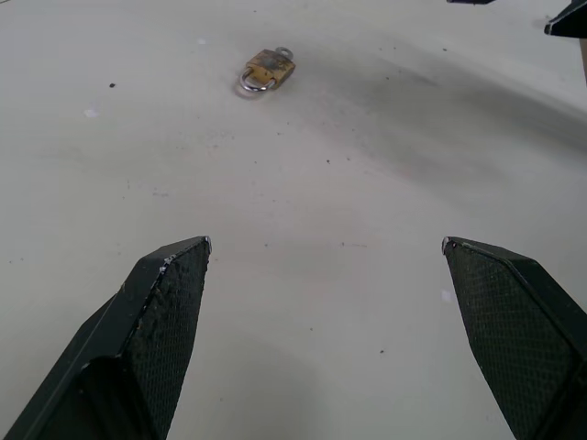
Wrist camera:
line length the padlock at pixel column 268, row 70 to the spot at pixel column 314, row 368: 18 cm.
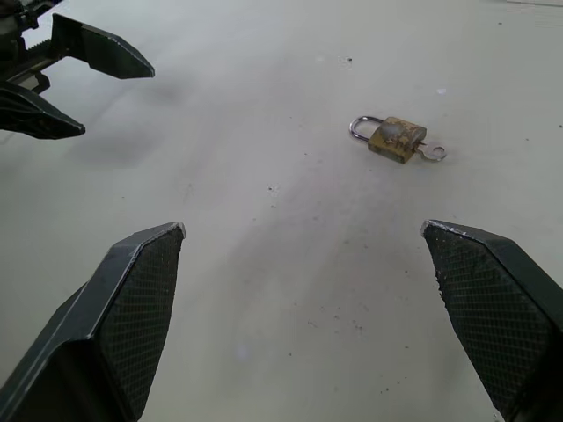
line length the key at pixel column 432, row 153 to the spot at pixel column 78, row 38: 25 cm.
